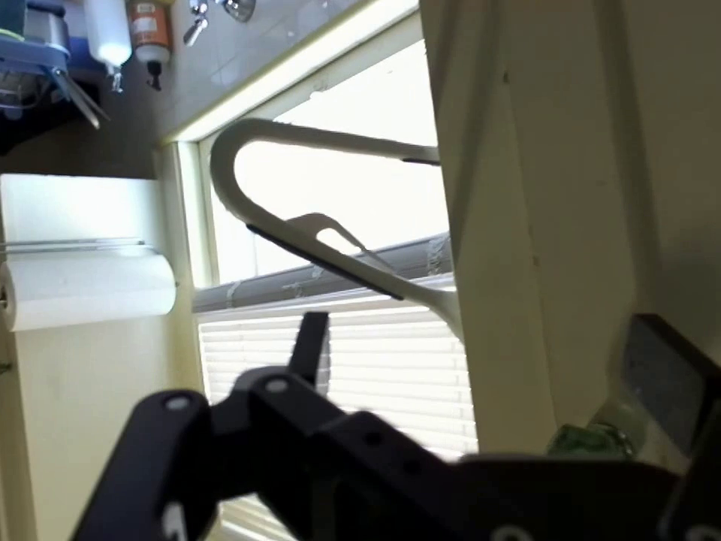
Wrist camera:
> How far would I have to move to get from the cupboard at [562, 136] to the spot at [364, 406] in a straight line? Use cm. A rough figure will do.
70 centimeters
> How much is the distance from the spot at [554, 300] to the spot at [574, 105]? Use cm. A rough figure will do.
8 centimeters
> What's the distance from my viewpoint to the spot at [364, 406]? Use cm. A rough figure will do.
86 centimeters
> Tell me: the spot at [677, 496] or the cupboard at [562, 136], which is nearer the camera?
The spot at [677, 496]
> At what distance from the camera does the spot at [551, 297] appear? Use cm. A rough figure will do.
23 centimeters
